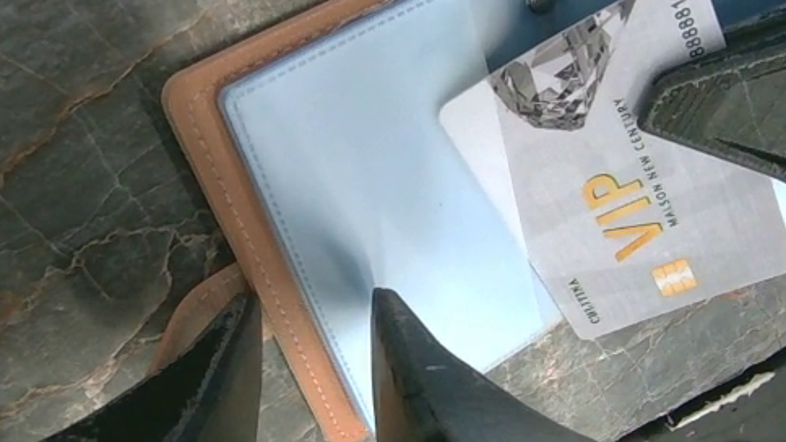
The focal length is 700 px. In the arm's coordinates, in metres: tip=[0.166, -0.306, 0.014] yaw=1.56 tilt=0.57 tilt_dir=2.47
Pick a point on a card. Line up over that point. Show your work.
Card: pixel (653, 226)
Going straight down, the gripper lands at: (306, 297)
Gap right in the image: about 0.079 m
Gap up in the image: about 0.011 m
Image right, in the arm's axes = (cos(yaw), sin(yaw)) = (cos(1.56), sin(1.56)) = (0.011, 1.000)
Image up, in the arm's axes = (-sin(yaw), cos(yaw)) = (-1.000, 0.011)
Move = gap right * image right + gap up * image up = 0.079 * (0.011, 1.000) + 0.011 * (-1.000, 0.011) = (-0.010, 0.079) m
New position = tip + move = (0.166, -0.306) + (-0.010, 0.079) = (0.156, -0.227) m
Length of the move = sqrt((-0.010)^2 + 0.079^2) = 0.080 m
Already lined up (within 0.02 m)? 0.080 >= 0.02, so no
